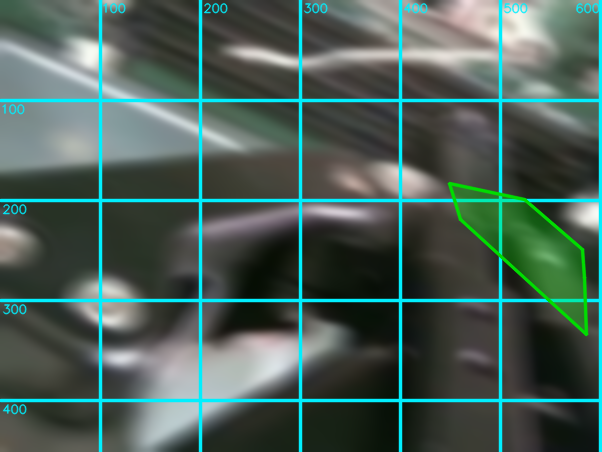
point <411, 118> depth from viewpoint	21.2 cm
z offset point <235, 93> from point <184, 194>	12.5 cm
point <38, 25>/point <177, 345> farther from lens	Point <38, 25>
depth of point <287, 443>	7.2 cm
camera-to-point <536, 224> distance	22.1 cm
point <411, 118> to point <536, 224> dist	5.2 cm
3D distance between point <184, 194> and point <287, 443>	3.7 cm
